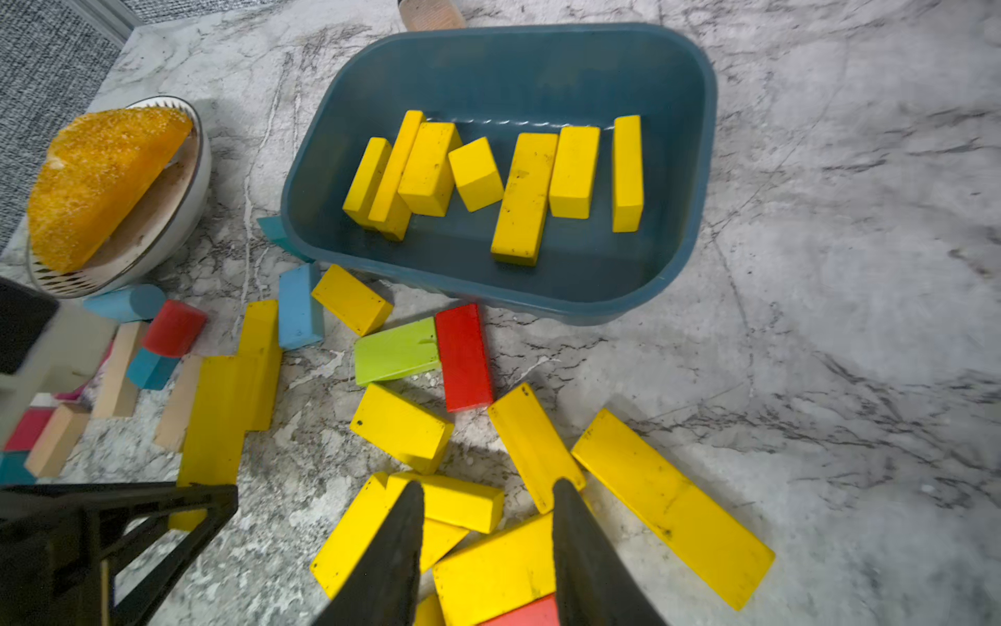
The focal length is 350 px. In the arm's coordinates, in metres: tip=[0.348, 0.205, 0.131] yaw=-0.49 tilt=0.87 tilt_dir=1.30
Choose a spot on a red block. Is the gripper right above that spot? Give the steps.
Red block: pixel (464, 357)
Going straight down, the gripper lands at: (538, 479)
Error right in the picture ≈ -0.043 m
Error up in the picture ≈ 0.064 m
Picture right, in the arm's axes = (cos(yaw), sin(yaw)) = (cos(-0.49), sin(-0.49)) = (0.882, -0.471)
Picture up, in the arm's axes = (-sin(yaw), cos(yaw)) = (0.471, 0.882)
Move = error right × picture right + error up × picture up = -0.043 × (0.882, -0.471) + 0.064 × (0.471, 0.882) = (-0.008, 0.077) m
New position = tip + move = (0.348, 0.205) + (-0.008, 0.077) = (0.340, 0.282) m
Length of the move = √((-0.008)² + 0.077²) = 0.077 m
Lined up (within 0.02 m)? 0.077 ≥ 0.02, so no
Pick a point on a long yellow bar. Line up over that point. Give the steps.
Long yellow bar: pixel (707, 538)
Going straight down, the gripper lands at: (538, 479)
Error right in the picture ≈ 0.079 m
Error up in the picture ≈ -0.023 m
Picture right, in the arm's axes = (cos(yaw), sin(yaw)) = (cos(-0.49), sin(-0.49)) = (0.882, -0.471)
Picture up, in the arm's axes = (-sin(yaw), cos(yaw)) = (0.471, 0.882)
Move = error right × picture right + error up × picture up = 0.079 × (0.882, -0.471) + (-0.023) × (0.471, 0.882) = (0.059, -0.057) m
New position = tip + move = (0.348, 0.205) + (0.059, -0.057) = (0.407, 0.148) m
Length of the move = √(0.059² + (-0.057)²) = 0.082 m
Lined up before moving (within 0.02 m)? 0.082 ≥ 0.02, so no
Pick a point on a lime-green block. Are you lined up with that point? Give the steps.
Lime-green block: pixel (398, 353)
Going straight down, the gripper lands at: (538, 479)
Error right in the picture ≈ -0.090 m
Error up in the picture ≈ 0.069 m
Picture right, in the arm's axes = (cos(yaw), sin(yaw)) = (cos(-0.49), sin(-0.49)) = (0.882, -0.471)
Picture up, in the arm's axes = (-sin(yaw), cos(yaw)) = (0.471, 0.882)
Move = error right × picture right + error up × picture up = -0.090 × (0.882, -0.471) + 0.069 × (0.471, 0.882) = (-0.047, 0.103) m
New position = tip + move = (0.348, 0.205) + (-0.047, 0.103) = (0.301, 0.308) m
Length of the move = √((-0.047)² + 0.103²) = 0.113 m
Lined up (within 0.02 m)? 0.113 ≥ 0.02, so no
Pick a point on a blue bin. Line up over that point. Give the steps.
Blue bin: pixel (526, 79)
Going straight down, the gripper lands at: (538, 479)
Error right in the picture ≈ 0.007 m (measured in the arm's xy plane; from this camera angle, the point appears left of the landing spot)
Error up in the picture ≈ 0.236 m
Picture right, in the arm's axes = (cos(yaw), sin(yaw)) = (cos(-0.49), sin(-0.49)) = (0.882, -0.471)
Picture up, in the arm's axes = (-sin(yaw), cos(yaw)) = (0.471, 0.882)
Move = error right × picture right + error up × picture up = 0.007 × (0.882, -0.471) + 0.236 × (0.471, 0.882) = (0.117, 0.205) m
New position = tip + move = (0.348, 0.205) + (0.117, 0.205) = (0.465, 0.410) m
Length of the move = √(0.117² + 0.205²) = 0.236 m
Lined up before moving (within 0.02 m)? 0.236 ≥ 0.02, so no
